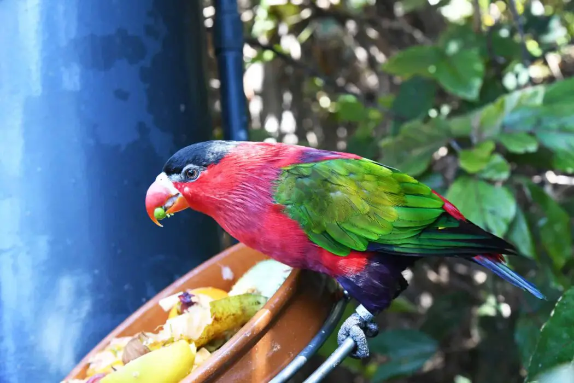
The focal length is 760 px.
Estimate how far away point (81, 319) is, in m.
0.543
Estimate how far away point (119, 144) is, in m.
0.547
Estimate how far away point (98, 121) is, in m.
0.540
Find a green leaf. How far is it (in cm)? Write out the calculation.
Location: (484, 204)
Edge pixels: (451, 185), (511, 220)
Size in the image = sqrt((511 - 451)**2 + (220 - 185)**2) = 69 px
Actual size ~ 5.5 cm
Distance from the camera = focal length * actual size / size in the image = 760 * 5.5 / 69 = 60.6 cm
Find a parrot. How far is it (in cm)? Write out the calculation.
Location: (326, 218)
Edge pixels: (162, 169), (544, 298)
Size in the image = sqrt((544 - 162)**2 + (298 - 169)**2) = 403 px
Actual size ~ 26.7 cm
Distance from the camera = focal length * actual size / size in the image = 760 * 26.7 / 403 = 50.4 cm
